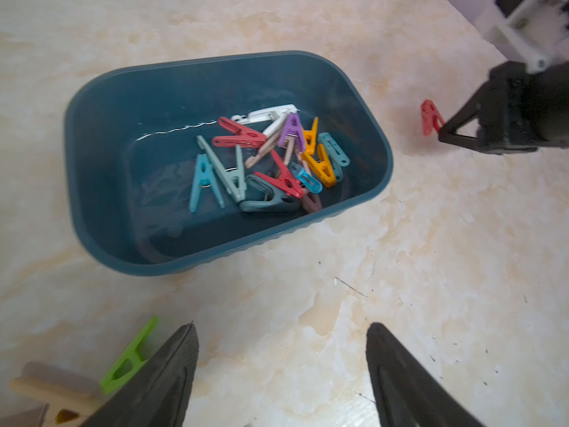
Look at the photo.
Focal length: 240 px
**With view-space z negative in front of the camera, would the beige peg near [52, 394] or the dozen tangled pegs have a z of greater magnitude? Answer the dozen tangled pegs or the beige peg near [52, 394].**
The dozen tangled pegs.

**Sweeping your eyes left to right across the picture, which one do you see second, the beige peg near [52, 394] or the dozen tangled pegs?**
The dozen tangled pegs.

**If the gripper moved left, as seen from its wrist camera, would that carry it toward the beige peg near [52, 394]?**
Yes.

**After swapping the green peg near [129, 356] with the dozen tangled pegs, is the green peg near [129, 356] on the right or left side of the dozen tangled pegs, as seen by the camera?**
Right.

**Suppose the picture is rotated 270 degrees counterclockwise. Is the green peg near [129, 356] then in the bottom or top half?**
Top.

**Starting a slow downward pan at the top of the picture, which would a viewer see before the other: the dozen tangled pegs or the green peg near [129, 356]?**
The dozen tangled pegs.

